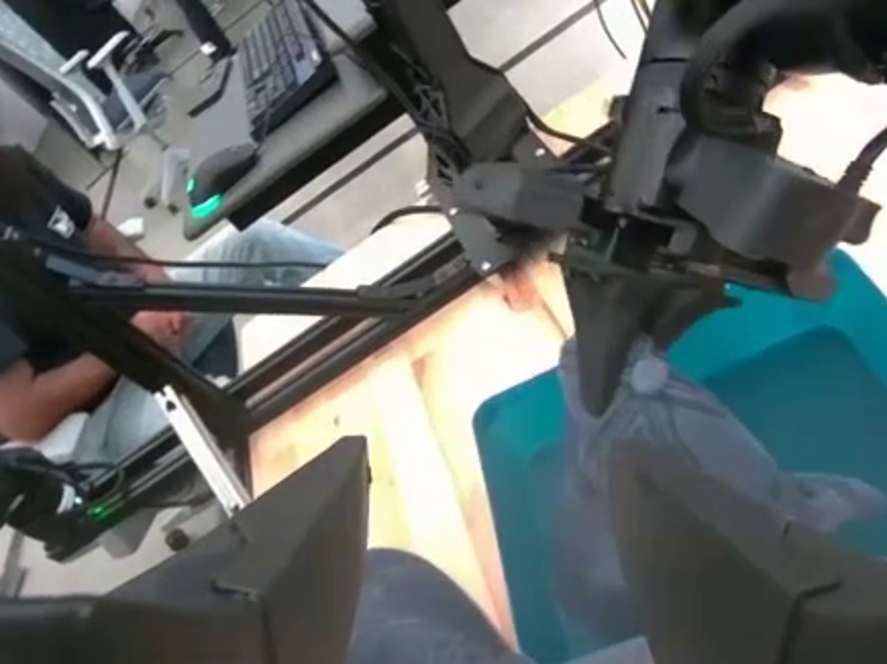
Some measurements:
1. How much reach is still needed along the approach axis to get level with the cloth near (665,410)?
[A] 39.6 cm [B] 25.9 cm [C] 17.0 cm
[C]
2. teleop check: sideways distance from claw to the cloth near (665,410)?
[A] right by 9.4 cm [B] left by 9.4 cm
[A]
